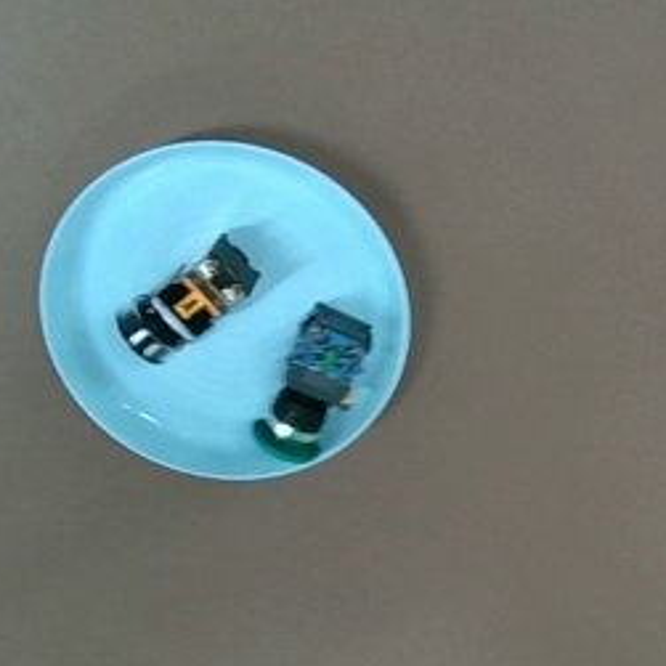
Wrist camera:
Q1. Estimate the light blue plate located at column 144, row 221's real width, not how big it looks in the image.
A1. 18.6cm, roughly.

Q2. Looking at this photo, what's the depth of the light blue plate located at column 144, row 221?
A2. 51.4cm, roughly.

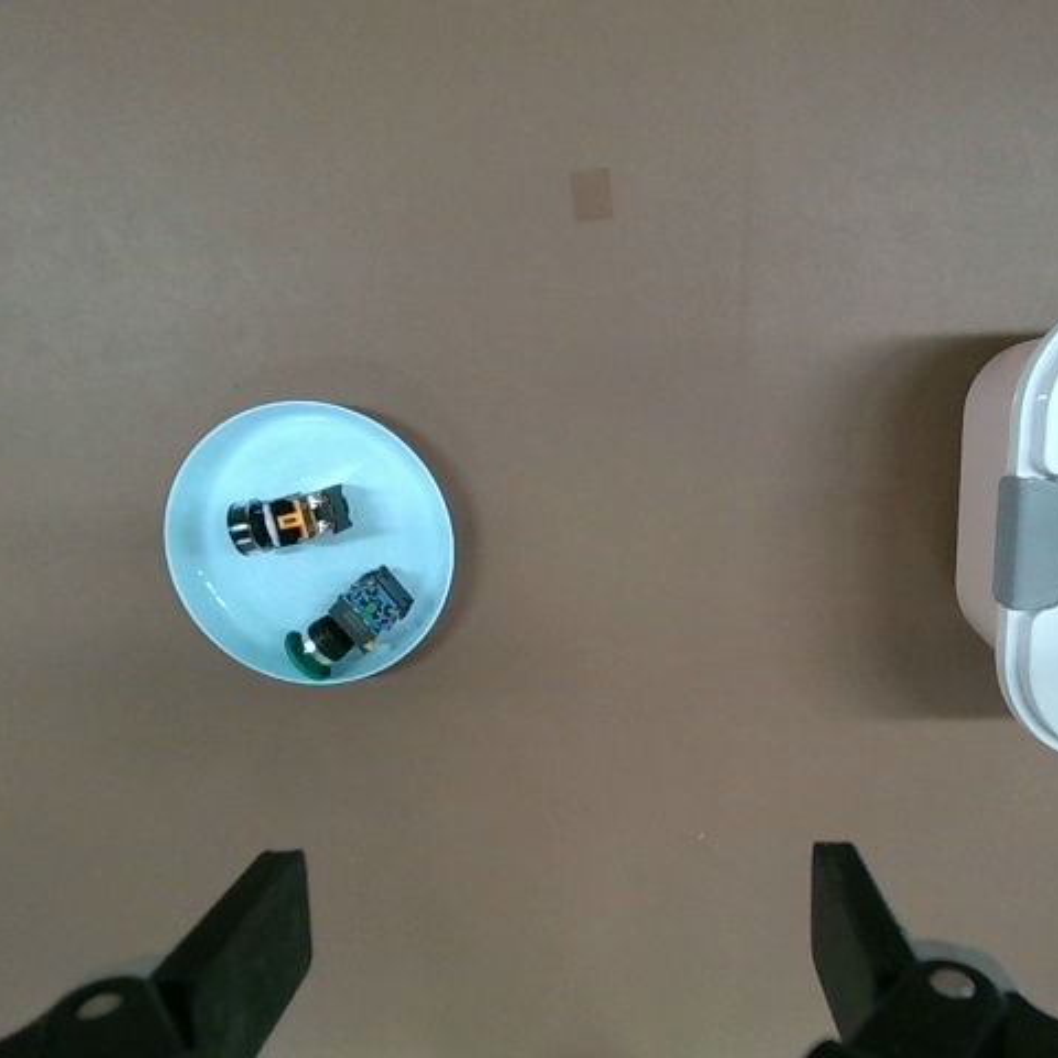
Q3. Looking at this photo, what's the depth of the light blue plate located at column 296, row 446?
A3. 54.4cm, roughly.

